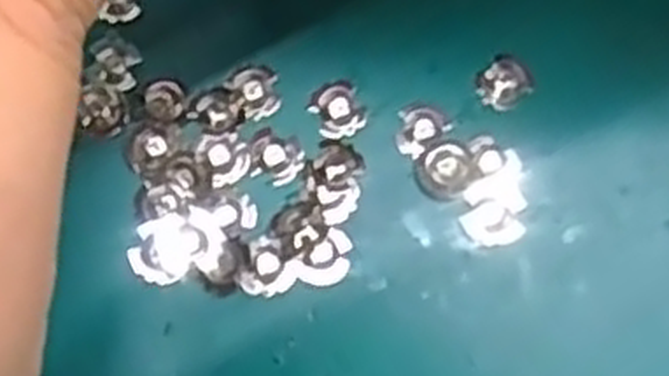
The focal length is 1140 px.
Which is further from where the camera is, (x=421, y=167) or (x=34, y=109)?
(x=421, y=167)

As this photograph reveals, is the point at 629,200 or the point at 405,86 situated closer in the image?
the point at 405,86

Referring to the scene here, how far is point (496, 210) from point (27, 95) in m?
0.10

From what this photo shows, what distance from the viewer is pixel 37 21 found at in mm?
130

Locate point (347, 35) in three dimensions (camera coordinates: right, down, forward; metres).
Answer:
(0.002, -0.029, 0.215)

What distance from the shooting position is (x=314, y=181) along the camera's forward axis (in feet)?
0.67

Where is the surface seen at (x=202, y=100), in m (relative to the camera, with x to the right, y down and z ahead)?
(-0.024, -0.016, 0.208)

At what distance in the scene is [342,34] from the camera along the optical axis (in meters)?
0.21

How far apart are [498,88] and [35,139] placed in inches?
4.24

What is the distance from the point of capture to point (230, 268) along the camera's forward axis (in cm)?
19.9

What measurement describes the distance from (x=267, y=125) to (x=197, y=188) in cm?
1.8

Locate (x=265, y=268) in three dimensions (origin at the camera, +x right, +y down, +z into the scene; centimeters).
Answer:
(-1.2, 1.4, 20.0)

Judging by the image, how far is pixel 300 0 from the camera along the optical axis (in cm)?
21.5

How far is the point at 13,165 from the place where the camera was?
122 millimetres

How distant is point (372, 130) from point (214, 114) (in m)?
0.03

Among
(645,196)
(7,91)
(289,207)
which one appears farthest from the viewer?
(645,196)

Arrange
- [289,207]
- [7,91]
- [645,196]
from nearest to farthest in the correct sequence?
1. [7,91]
2. [289,207]
3. [645,196]

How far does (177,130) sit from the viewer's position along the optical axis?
205 millimetres

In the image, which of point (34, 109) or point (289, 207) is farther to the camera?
point (289, 207)

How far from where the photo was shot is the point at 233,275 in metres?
0.20

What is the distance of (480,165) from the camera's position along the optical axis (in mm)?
209
